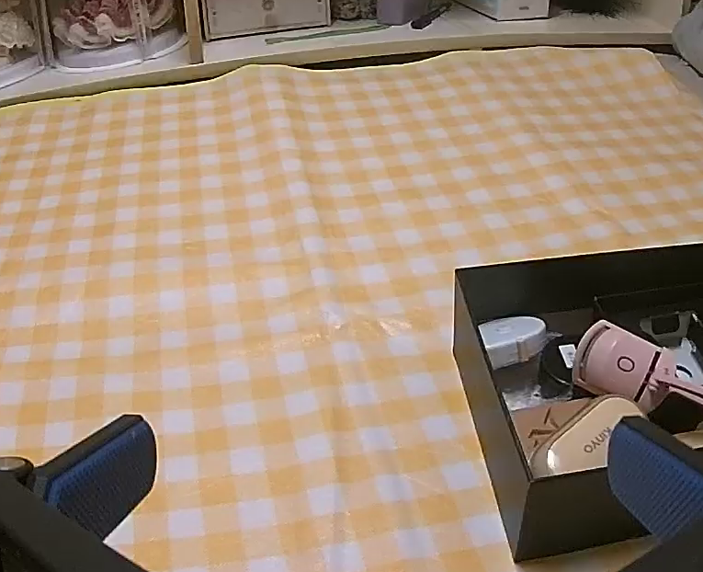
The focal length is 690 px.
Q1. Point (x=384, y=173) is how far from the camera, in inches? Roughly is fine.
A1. approximately 25 in

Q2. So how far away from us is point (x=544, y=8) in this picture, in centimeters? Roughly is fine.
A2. approximately 90 cm

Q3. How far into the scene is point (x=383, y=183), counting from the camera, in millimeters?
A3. approximately 623 mm

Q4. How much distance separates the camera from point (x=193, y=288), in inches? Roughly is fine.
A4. approximately 20 in

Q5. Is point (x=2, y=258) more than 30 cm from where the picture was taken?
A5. yes

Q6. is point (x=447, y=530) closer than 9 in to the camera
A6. no

